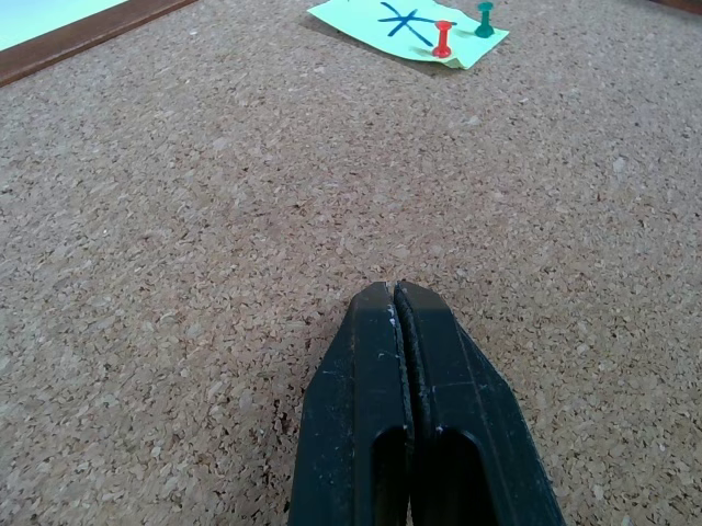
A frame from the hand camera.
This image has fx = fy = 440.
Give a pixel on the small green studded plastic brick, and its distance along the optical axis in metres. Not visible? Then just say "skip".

skip

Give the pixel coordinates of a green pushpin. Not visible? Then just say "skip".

(484, 19)

